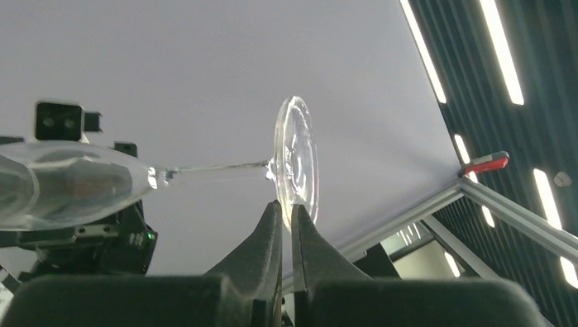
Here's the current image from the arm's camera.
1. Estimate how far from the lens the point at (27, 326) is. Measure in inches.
1.2 in
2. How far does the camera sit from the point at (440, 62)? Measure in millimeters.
2895 mm
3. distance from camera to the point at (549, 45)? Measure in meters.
1.874 m
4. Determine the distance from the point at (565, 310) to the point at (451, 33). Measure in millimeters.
2864 mm
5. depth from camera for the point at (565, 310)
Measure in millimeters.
3306 mm
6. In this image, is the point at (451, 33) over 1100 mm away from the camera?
Yes
